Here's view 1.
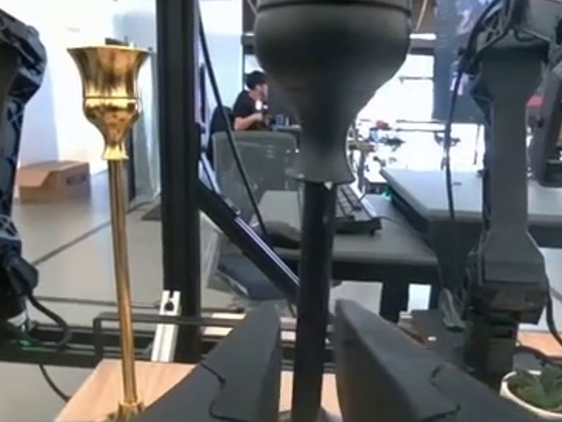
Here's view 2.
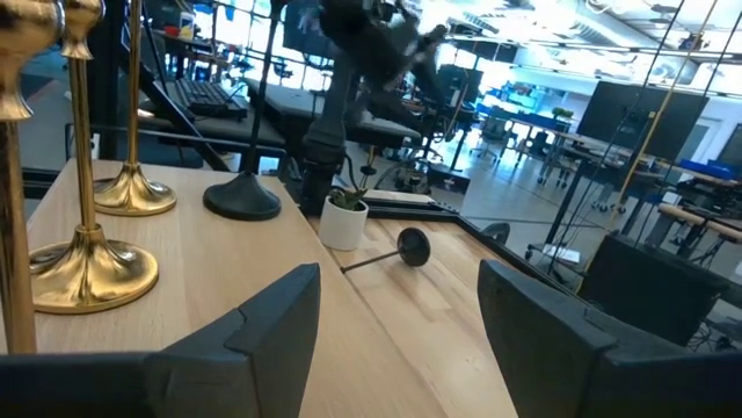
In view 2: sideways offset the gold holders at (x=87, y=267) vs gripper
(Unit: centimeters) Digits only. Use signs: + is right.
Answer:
-16.1
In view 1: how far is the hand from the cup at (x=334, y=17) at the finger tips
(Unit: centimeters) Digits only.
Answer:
6.1
